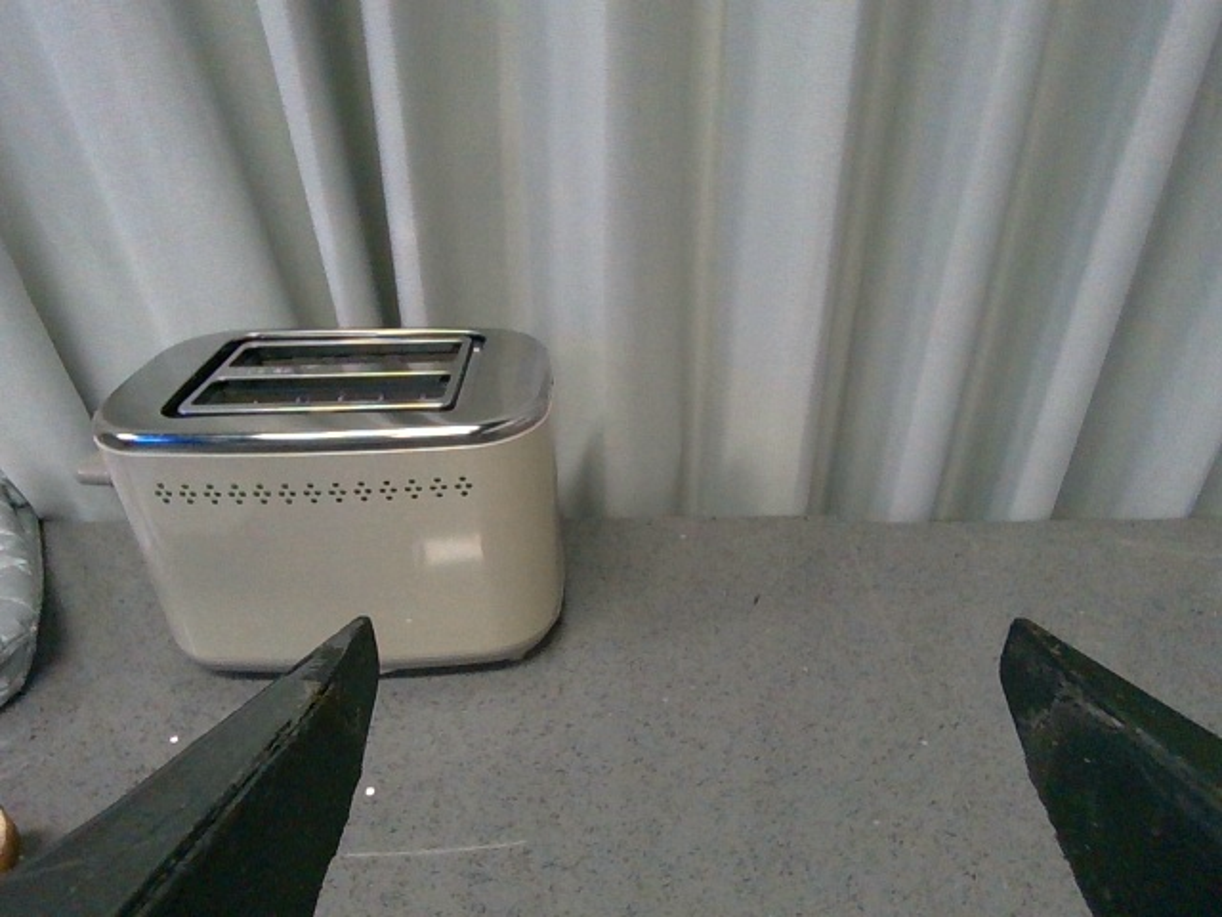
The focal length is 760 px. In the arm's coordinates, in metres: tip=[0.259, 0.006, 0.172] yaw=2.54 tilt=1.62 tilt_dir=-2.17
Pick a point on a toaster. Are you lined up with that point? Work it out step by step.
Toaster: pixel (312, 478)
Going straight down, the gripper lands: below the image
Gap right in the image: about -0.170 m
Gap up in the image: about 0.273 m
Image right, in the arm's axes = (cos(yaw), sin(yaw)) = (cos(2.54), sin(2.54)) = (-0.824, 0.566)
Image up, in the arm's axes = (-sin(yaw), cos(yaw)) = (-0.566, -0.824)
Move = gap right * image right + gap up * image up = -0.170 * (-0.824, 0.566) + 0.273 * (-0.566, -0.824) = (-0.014, -0.321) m
Goal = tip + move = (0.259, 0.006) + (-0.014, -0.321) = (0.245, -0.315) m
Length of the move = sqrt((-0.014)^2 + (-0.321)^2) = 0.321 m
Lined up (within 0.02 m)? 0.321 >= 0.02, so no
